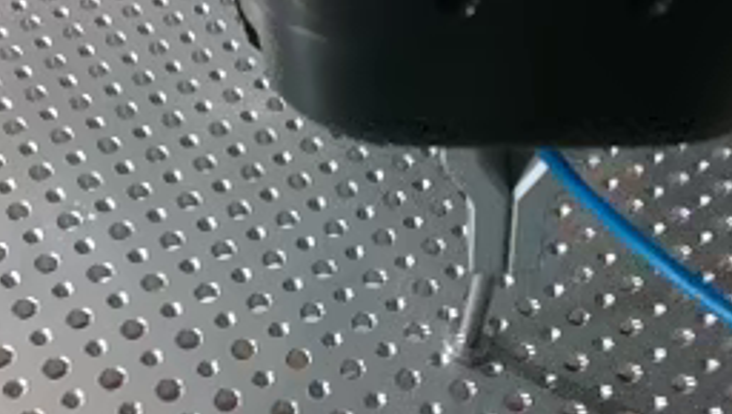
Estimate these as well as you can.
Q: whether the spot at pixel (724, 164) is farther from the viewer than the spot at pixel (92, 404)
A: Yes.
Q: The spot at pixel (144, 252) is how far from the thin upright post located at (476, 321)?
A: Close to 13.2 centimetres.
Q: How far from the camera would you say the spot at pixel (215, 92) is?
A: Approximately 39.3 centimetres.
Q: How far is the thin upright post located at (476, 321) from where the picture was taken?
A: About 30.1 centimetres from the camera.
